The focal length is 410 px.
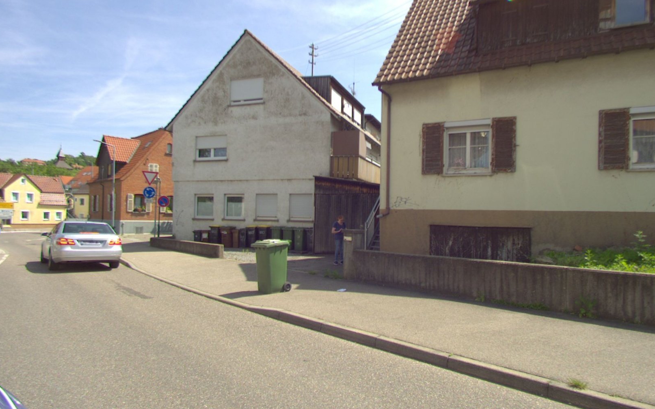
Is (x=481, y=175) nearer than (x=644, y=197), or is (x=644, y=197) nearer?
(x=644, y=197)

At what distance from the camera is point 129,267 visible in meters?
14.1

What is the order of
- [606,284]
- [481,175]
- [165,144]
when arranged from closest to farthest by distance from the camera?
[606,284] < [481,175] < [165,144]

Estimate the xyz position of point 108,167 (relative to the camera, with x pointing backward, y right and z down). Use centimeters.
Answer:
(-3772, -2012, -327)

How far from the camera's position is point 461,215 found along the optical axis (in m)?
10.3

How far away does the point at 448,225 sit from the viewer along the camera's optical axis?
10.5 m

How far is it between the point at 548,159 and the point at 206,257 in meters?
12.0

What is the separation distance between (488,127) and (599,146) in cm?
243

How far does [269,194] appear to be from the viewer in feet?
66.3

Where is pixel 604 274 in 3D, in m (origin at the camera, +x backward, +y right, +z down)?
(-5.74, 3.98, 0.98)

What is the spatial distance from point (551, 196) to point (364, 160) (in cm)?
1099

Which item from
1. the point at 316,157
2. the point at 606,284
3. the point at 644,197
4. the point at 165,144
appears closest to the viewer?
the point at 606,284

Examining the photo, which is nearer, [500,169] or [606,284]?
[606,284]

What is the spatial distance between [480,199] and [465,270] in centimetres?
332

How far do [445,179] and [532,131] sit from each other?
7.59ft

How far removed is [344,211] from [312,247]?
2.39m

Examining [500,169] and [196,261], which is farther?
[196,261]

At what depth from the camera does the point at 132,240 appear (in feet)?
116

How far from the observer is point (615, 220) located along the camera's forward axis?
8793mm

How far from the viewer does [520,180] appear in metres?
9.72

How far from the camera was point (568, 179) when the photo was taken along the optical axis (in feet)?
30.4

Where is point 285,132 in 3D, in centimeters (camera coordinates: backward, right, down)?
(-1994, -205, -343)

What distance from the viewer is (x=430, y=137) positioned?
10.8 meters
